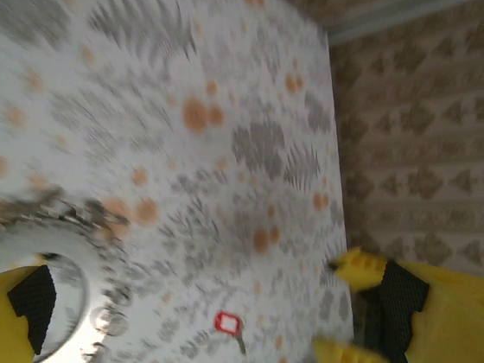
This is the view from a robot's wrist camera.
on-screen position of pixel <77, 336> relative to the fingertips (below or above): below
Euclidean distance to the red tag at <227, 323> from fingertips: 38.9 cm
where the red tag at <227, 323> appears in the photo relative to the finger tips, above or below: below
